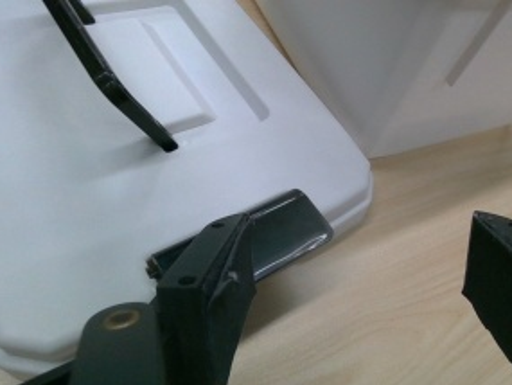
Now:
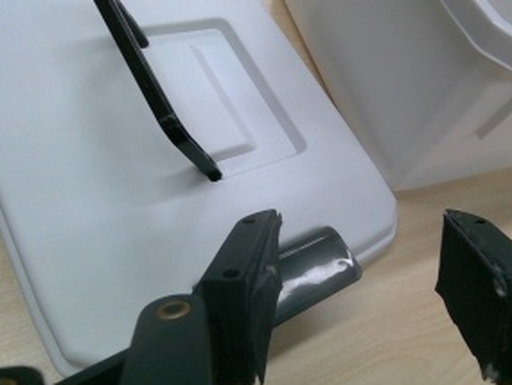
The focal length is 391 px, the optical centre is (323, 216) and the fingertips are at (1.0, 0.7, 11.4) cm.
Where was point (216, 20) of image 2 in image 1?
out of view
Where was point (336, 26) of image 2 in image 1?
out of view
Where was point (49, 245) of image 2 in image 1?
out of view
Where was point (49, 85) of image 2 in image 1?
out of view
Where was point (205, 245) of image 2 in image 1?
[158, 215]
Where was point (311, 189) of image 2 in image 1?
[277, 156]
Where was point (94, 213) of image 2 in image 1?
[34, 190]
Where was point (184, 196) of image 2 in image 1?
[135, 168]
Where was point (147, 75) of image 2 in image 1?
[85, 42]
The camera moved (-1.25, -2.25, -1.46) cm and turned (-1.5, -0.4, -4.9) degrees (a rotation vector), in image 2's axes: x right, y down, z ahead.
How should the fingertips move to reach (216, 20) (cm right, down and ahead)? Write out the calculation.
Match in image 1: out of view, so can't triangulate
Depth by eye ≈ 24.5 cm
Right of the camera = (x − centre x) × depth ÷ focal length = (216 − 323) × 24.5 ÷ 391 = -6.7 cm
Down from the camera = (y − centre y) × depth ÷ focal length = (20 − 216) × 24.5 ÷ 391 = -12.3 cm
Offset = (right, down, depth) − fingertips = (-6.7, -12.3, 24.5) − (1.0, 0.7, 11.4) = (-7.7, -13.0, 13.1) cm
Between the fingers? no
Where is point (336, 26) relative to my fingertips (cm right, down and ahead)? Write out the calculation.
Match in image 1: out of view, so can't triangulate
Depth by eye ≈ 24.6 cm
Right of the camera = (x − centre x) × depth ÷ focal length = (336 − 323) × 24.6 ÷ 391 = 0.8 cm
Down from the camera = (y − centre y) × depth ÷ focal length = (26 − 216) × 24.6 ÷ 391 = -12.0 cm
Offset = (right, down, depth) − fingertips = (0.8, -12.0, 24.6) − (1.0, 0.7, 11.4) = (-0.2, -12.7, 13.2) cm
Between the fingers? no
